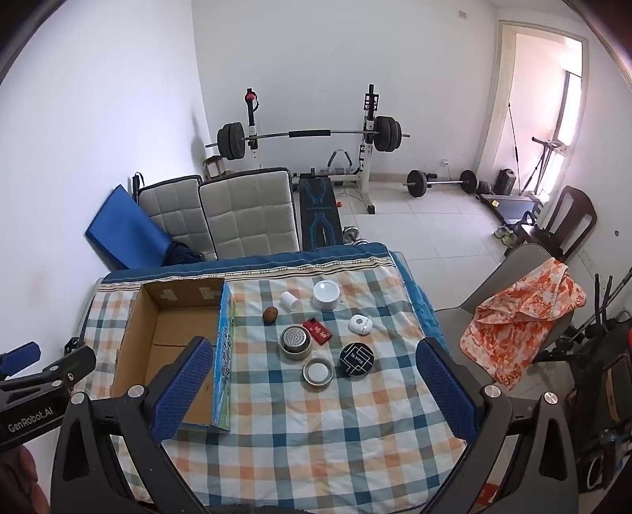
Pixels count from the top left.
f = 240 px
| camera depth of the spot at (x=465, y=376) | 0.07 m. |
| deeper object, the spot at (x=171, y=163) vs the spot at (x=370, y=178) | The spot at (x=370, y=178). |
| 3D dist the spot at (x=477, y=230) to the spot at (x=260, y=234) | 2.12 m. |
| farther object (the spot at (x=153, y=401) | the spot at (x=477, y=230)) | The spot at (x=477, y=230). |
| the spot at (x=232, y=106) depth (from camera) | 1.82 m. |
